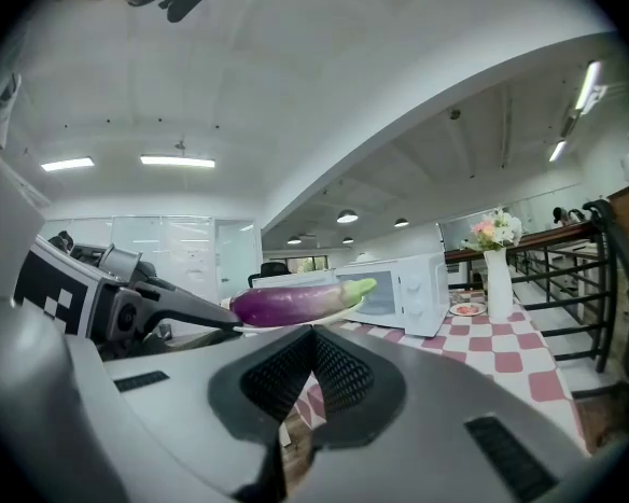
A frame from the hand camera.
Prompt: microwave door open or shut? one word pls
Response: Shut

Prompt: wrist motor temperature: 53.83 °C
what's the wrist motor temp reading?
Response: The wrist motor temperature is 53.83 °C.

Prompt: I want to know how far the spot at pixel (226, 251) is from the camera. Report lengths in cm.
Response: 347

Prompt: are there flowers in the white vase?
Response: Yes, there are pink and white flowers in it.

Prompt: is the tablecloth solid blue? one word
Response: No

